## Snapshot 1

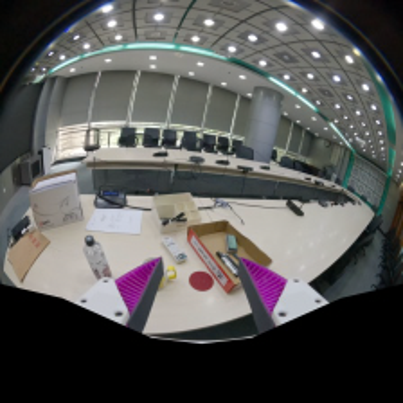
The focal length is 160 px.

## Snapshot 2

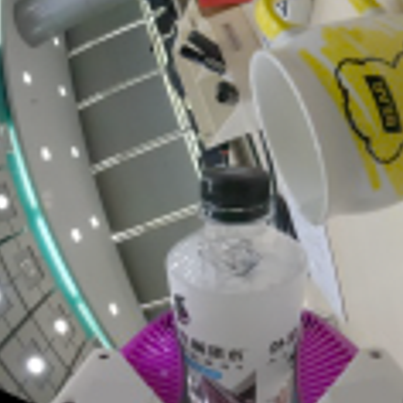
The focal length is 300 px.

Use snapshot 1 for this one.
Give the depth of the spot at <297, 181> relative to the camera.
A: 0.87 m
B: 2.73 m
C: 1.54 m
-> B: 2.73 m
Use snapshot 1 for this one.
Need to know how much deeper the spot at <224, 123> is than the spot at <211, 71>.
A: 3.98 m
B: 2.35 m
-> B: 2.35 m
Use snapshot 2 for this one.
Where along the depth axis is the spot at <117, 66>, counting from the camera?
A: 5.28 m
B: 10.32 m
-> A: 5.28 m
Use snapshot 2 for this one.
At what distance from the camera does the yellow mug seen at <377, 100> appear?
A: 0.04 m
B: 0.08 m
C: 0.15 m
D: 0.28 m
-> B: 0.08 m
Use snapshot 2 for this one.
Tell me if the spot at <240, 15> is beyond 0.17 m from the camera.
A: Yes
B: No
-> A: Yes
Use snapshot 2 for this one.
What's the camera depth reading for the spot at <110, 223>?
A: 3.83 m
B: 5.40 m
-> B: 5.40 m
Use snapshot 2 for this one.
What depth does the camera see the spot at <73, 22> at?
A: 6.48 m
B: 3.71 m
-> B: 3.71 m
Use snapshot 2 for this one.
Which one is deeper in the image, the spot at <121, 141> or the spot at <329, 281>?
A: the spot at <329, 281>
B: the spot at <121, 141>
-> B: the spot at <121, 141>
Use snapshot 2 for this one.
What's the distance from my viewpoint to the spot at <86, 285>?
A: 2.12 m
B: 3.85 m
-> B: 3.85 m
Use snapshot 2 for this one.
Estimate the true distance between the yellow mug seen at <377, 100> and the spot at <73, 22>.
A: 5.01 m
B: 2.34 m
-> A: 5.01 m
